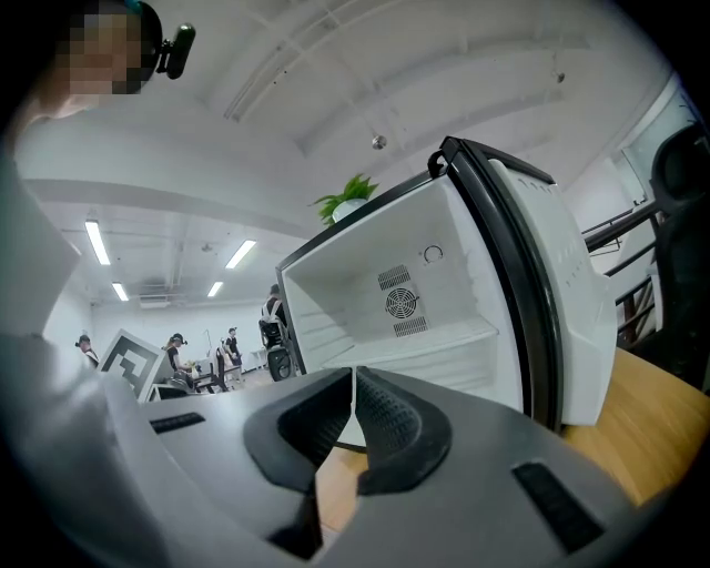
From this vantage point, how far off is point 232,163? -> approx. 112.4 cm
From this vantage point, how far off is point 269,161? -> approx. 151.5 cm
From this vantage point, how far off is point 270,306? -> approx. 179.4 cm
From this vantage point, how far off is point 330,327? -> approx. 42.9 cm
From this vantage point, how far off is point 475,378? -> approx. 31.8 cm
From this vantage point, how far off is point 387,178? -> approx. 305.5 cm
